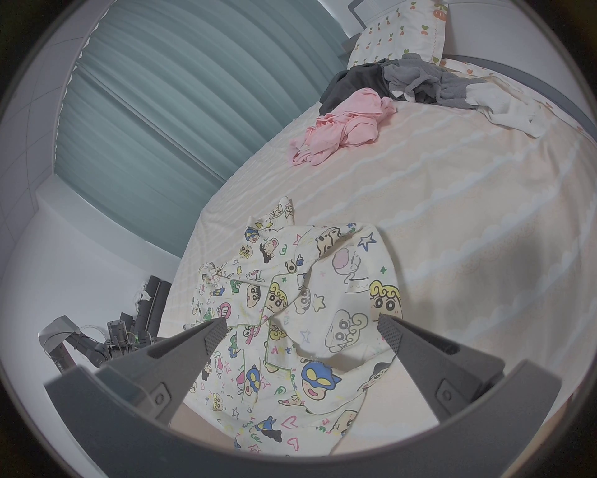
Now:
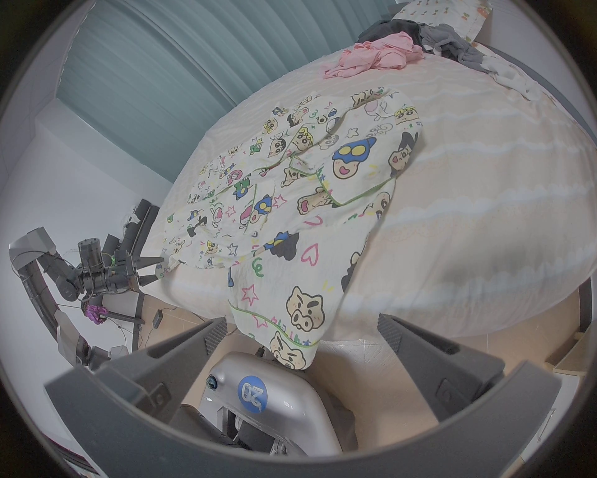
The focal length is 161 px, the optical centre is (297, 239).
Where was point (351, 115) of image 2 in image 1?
[317, 272]
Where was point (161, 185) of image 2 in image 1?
[167, 260]
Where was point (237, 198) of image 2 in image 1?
[231, 356]
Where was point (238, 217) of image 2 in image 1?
[235, 379]
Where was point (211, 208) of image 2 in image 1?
hidden
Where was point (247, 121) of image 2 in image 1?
[230, 219]
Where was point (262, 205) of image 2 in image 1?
[252, 376]
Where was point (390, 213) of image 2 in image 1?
[357, 426]
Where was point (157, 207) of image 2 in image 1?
[167, 284]
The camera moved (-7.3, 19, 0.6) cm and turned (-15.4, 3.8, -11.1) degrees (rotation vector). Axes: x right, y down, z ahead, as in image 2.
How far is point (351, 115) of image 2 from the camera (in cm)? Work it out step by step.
In image 1: (317, 272)
Lens distortion: too large to triangulate
Estimated depth ≈ 21.1 cm
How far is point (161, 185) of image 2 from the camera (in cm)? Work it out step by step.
In image 1: (167, 260)
Lens distortion: too large to triangulate
Estimated depth ≈ 187.9 cm
